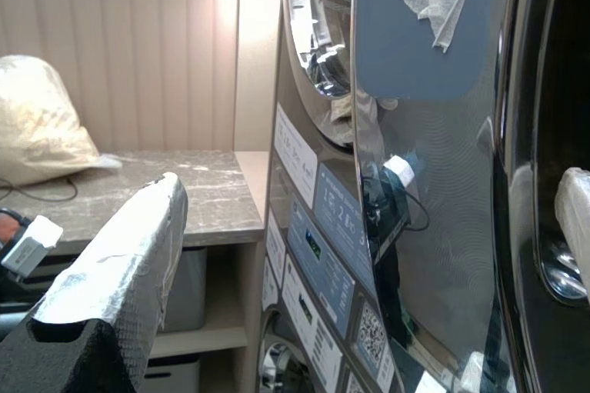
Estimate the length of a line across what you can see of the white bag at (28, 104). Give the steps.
Real size ≈ 33.6 cm
Edges: (12, 55), (53, 178)
Apparent size = √((53 - 12)² + (178 - 55)²) = 130 px
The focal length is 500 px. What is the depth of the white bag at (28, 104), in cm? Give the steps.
Distance = focal length × real size / apparent size = 500 × 33.6 / 130 = 129.2 cm
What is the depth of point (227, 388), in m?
1.80
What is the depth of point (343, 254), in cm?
70.6
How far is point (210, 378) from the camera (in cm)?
180.9
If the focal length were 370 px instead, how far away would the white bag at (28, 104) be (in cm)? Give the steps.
Distance = focal length × real size / apparent size = 370 × 33.6 / 130 = 95.6 cm
